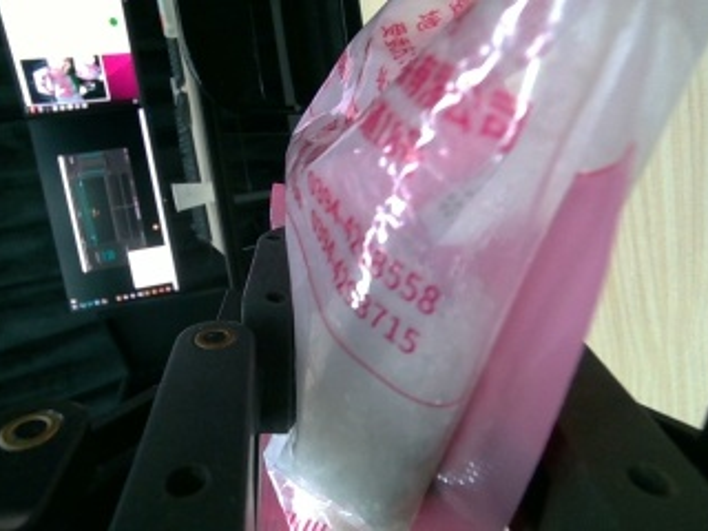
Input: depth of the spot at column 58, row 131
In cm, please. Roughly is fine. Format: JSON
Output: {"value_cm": 184}
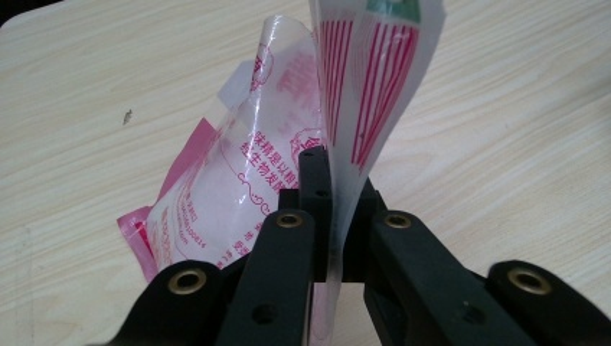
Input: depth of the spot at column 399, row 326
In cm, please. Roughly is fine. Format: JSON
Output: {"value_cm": 7}
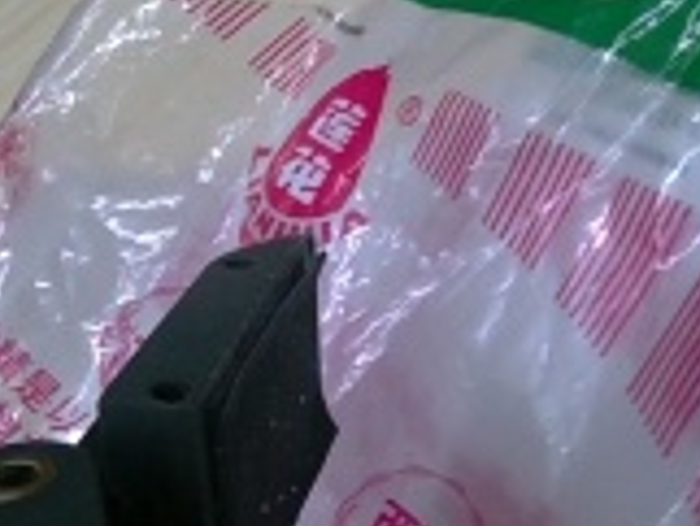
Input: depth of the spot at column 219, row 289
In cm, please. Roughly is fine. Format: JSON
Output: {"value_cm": 9}
